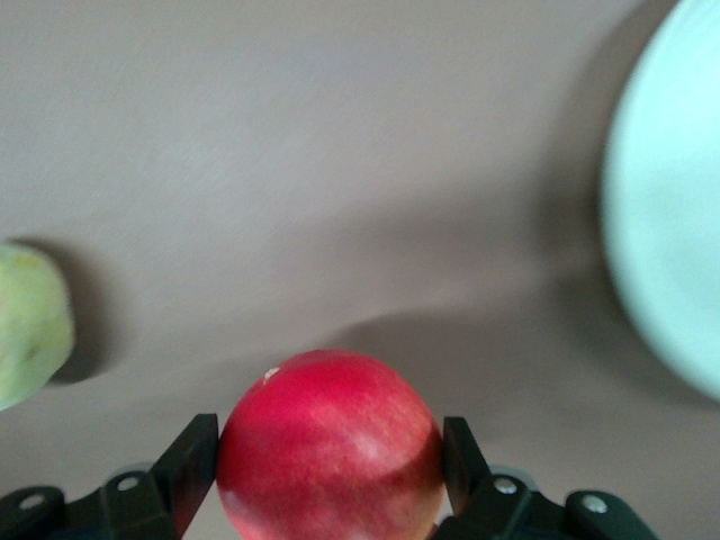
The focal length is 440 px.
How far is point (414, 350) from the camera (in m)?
0.227
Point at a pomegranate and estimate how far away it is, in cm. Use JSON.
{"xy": [331, 443], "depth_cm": 13.1}
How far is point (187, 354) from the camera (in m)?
0.230
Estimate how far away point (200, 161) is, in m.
0.212
